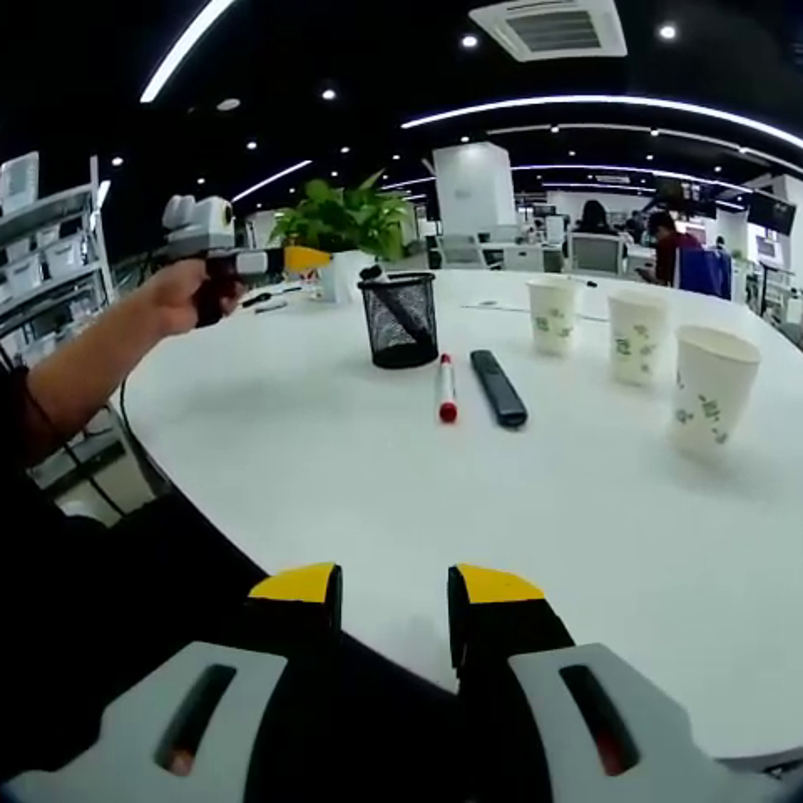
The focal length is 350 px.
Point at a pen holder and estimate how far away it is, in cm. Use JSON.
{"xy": [398, 305], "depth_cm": 36.1}
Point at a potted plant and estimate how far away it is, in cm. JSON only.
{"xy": [350, 225], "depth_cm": 75.0}
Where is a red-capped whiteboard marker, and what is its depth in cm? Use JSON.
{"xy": [447, 392], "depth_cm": 30.3}
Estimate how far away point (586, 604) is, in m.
0.120
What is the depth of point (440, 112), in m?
3.175
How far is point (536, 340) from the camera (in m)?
0.389
